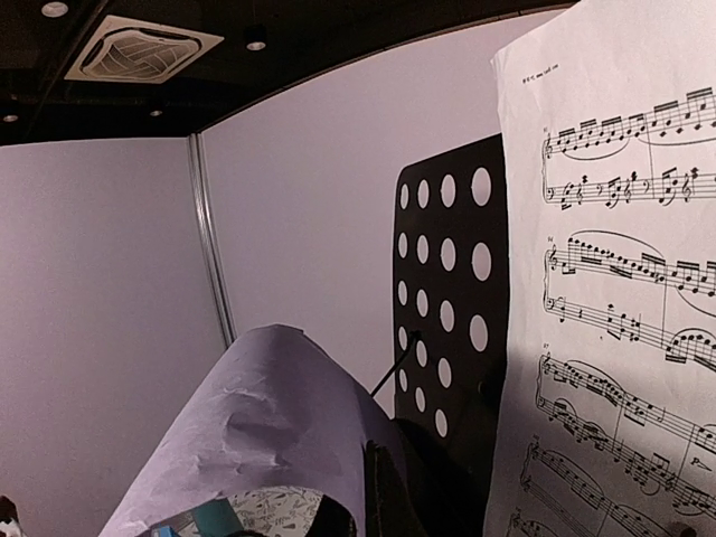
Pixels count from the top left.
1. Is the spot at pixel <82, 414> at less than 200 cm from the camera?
yes
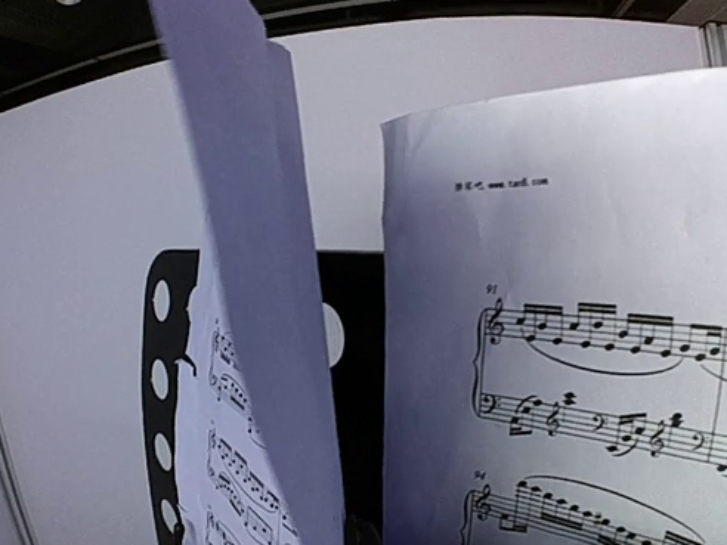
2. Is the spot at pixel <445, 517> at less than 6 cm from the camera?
no
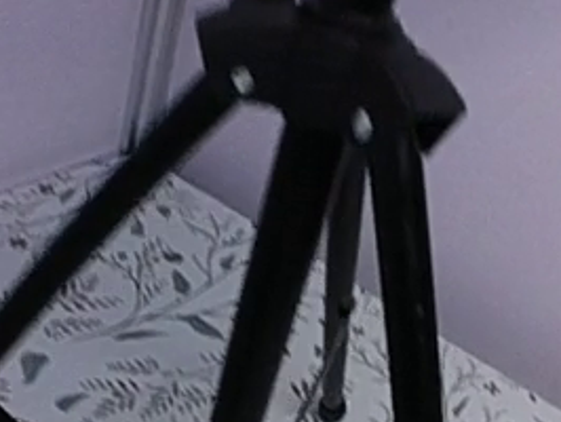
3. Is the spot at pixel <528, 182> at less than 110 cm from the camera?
yes
